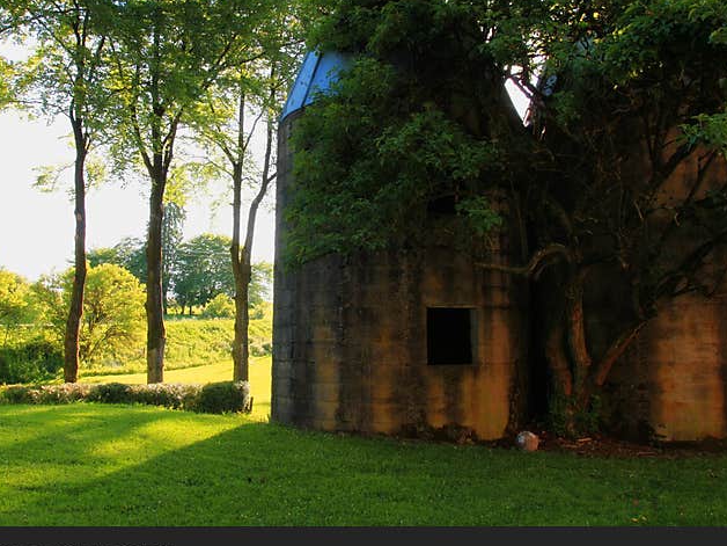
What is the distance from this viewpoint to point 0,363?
2703 centimetres

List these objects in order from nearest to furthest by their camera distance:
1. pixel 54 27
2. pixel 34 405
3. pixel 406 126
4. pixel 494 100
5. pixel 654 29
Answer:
pixel 654 29, pixel 406 126, pixel 494 100, pixel 34 405, pixel 54 27

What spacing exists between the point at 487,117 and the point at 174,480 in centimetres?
930

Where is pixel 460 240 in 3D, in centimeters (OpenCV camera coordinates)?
(199, -68, 1246)

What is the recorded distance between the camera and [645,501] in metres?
8.51

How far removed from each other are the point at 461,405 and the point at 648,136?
6.38 metres

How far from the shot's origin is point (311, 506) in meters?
7.55

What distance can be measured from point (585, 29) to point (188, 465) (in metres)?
9.73

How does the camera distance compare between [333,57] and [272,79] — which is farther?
[272,79]

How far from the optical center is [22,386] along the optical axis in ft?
58.0

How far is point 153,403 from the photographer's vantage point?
56.8 ft

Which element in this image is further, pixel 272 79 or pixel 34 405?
pixel 272 79

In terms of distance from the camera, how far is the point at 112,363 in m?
34.5

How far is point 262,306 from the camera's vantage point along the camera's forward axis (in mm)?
74225

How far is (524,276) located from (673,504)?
6.54 meters

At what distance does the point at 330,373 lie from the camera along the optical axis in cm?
1308

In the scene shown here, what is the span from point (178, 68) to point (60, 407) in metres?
11.0

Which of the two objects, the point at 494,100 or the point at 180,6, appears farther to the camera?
the point at 180,6

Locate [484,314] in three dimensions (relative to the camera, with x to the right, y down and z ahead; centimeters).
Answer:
(265, 91, 1329)

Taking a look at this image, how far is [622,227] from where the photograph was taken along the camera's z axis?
11802mm

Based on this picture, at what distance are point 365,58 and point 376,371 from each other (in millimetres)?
6350

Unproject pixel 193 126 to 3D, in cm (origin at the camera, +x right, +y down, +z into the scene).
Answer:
(-634, -545, 2134)

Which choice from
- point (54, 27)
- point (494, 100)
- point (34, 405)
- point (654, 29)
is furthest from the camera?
point (54, 27)
